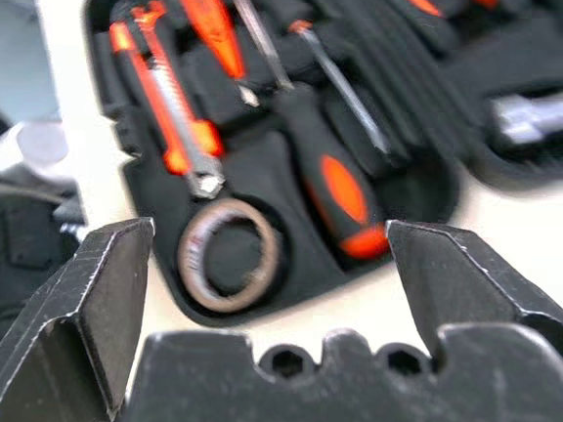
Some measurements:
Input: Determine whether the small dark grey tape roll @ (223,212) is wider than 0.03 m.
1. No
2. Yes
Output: 2
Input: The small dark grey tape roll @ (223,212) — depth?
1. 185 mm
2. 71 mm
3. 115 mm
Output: 1
